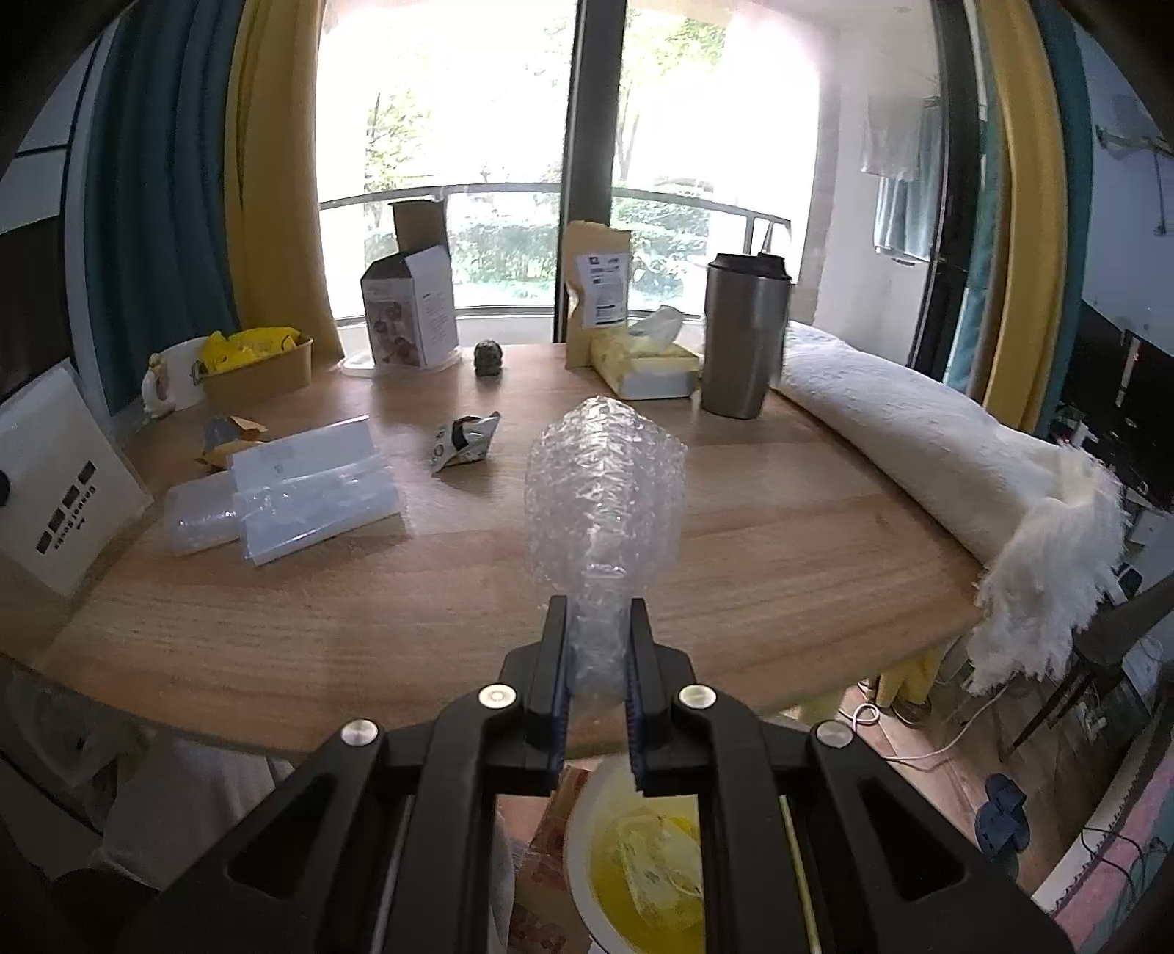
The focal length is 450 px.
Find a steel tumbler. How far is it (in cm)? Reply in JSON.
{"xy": [742, 338], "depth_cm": 40.5}
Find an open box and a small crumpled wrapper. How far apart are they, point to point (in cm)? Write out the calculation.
Open box: at (408, 309), depth ≈ 49.0 cm
Small crumpled wrapper: at (467, 441), depth ≈ 32.9 cm
Offset in the image plane ≈ 22.8 cm
Depth offset = 49.0 - 32.9 = 16.1 cm
Distance = sqrt(offset in the image plane^2 + depth offset^2) = sqrt(22.8^2 + 16.1^2) = 27.9 cm
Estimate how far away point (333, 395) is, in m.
0.466
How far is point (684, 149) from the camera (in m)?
1.719
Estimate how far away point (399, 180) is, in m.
1.582
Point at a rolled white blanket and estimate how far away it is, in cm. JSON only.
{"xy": [918, 441], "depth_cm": 30.5}
